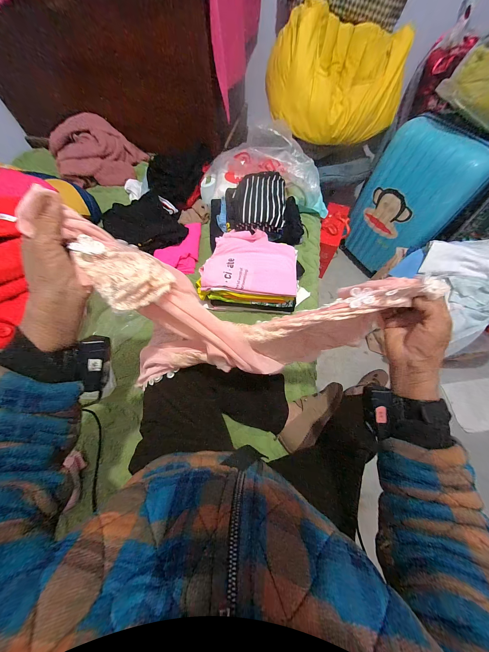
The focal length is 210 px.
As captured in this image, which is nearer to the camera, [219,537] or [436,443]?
[219,537]

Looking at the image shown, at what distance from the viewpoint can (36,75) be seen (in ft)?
2.628

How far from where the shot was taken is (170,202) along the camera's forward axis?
0.804m

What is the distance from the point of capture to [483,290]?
2.325ft

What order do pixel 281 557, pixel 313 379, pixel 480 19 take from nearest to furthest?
1. pixel 281 557
2. pixel 313 379
3. pixel 480 19

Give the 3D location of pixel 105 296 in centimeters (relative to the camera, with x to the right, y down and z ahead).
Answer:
(-17.8, -3.8, 26.5)

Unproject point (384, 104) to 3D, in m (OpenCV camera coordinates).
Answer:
(0.570, -0.907, 0.845)

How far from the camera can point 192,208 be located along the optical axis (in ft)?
2.783

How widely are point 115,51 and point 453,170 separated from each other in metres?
1.281

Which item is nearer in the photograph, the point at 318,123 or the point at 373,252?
the point at 318,123

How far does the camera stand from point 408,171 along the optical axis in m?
0.859

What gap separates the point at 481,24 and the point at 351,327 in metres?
1.648

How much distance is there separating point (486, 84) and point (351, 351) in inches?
37.57

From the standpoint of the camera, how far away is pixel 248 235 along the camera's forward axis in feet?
2.119

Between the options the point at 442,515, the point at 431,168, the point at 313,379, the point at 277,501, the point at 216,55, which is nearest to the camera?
the point at 277,501

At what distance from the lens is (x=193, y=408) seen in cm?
44.1

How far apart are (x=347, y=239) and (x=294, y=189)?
0.626 metres

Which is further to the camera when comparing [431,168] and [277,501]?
[431,168]

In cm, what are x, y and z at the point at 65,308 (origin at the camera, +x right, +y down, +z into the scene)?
(-20.9, -2.0, 24.2)

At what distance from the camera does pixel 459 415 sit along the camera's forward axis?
1.010m

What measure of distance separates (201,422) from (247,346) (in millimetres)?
215

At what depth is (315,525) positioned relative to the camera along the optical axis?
187mm

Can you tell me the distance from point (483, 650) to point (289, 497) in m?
0.157
